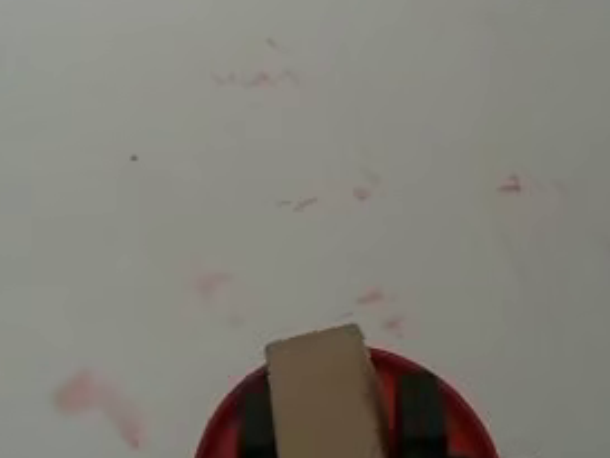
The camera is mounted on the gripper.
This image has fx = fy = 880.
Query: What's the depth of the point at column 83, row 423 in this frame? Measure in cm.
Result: 20.2 centimeters
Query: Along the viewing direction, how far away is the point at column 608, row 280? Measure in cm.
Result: 23.9 centimeters
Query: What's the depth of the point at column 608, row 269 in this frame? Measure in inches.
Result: 9.5 inches
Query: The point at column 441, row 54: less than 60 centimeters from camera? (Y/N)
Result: Y
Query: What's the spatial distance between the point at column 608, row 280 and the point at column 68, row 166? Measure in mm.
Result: 153 millimeters
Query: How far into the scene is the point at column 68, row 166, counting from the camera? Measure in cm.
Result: 24.7 centimeters
